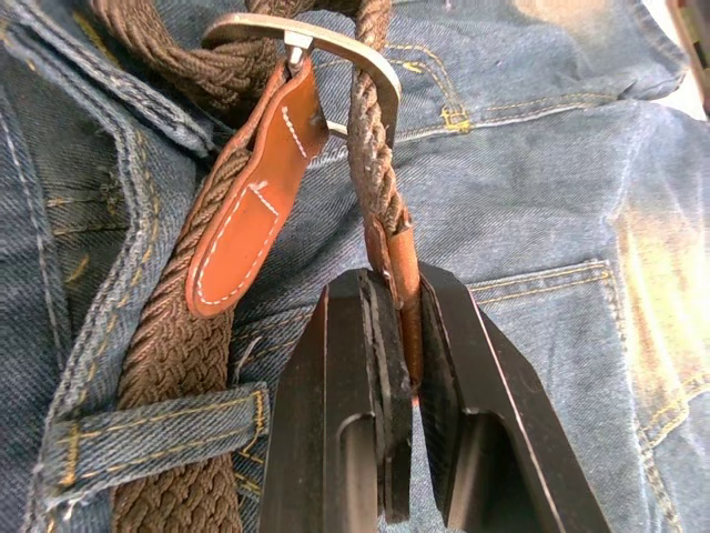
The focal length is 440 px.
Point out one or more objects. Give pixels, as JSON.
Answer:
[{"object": "small silver rectangular buckle", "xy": [322, 50]}]

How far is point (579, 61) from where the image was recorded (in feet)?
0.847

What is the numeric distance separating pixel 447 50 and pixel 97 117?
0.543 ft

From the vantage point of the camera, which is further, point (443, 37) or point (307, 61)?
point (443, 37)

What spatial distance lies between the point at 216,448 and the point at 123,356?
0.084 ft

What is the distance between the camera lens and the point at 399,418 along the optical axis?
2.58 inches

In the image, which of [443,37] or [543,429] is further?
[443,37]

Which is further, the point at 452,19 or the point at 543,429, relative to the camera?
the point at 452,19

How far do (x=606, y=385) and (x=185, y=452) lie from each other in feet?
0.631

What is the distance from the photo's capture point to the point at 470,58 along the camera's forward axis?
0.681ft

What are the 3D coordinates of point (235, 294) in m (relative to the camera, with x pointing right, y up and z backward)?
(-0.026, -0.007, -0.096)

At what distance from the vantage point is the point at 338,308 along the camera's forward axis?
0.076 metres

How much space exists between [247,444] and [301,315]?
1.57 inches

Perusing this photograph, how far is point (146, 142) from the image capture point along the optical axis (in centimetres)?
8.4

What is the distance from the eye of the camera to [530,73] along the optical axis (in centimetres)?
23.2

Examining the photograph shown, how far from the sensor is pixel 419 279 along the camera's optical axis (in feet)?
0.263

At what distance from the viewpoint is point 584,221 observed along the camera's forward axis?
0.221m

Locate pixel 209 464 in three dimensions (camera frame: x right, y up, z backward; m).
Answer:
(-0.030, -0.041, -0.089)
